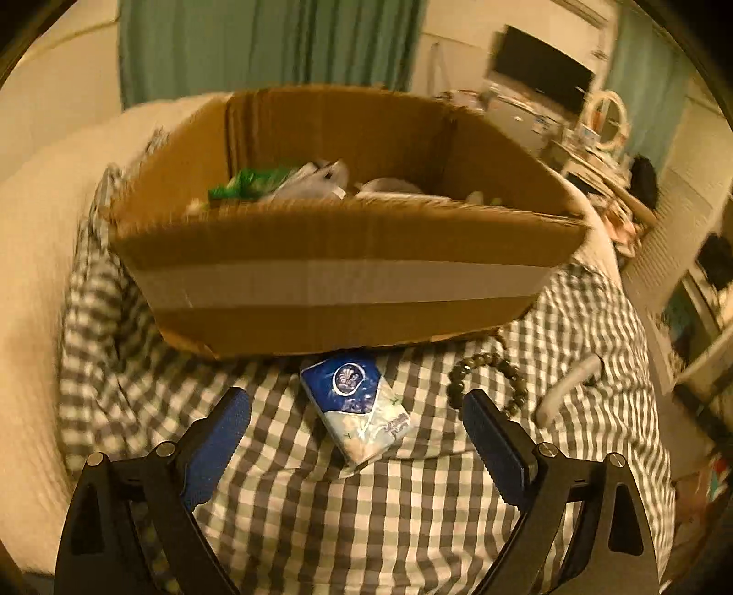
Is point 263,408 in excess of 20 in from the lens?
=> No.
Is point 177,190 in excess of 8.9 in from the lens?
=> No.
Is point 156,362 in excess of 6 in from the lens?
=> Yes.
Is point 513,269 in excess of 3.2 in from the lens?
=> Yes.
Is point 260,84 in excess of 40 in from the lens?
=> Yes.
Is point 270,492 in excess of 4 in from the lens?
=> Yes.
